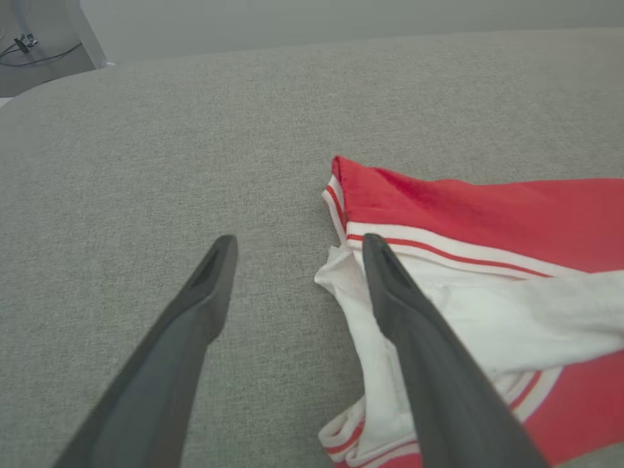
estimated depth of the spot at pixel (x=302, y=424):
154 millimetres
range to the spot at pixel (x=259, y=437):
151 millimetres
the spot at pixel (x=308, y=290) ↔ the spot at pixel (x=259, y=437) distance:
77 millimetres
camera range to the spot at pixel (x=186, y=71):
315 millimetres
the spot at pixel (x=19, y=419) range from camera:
149 millimetres
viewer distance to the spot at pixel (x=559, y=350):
152 millimetres
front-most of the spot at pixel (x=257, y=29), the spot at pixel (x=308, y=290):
The spot at pixel (x=308, y=290)
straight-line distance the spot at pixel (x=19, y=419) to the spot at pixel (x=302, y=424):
146 millimetres
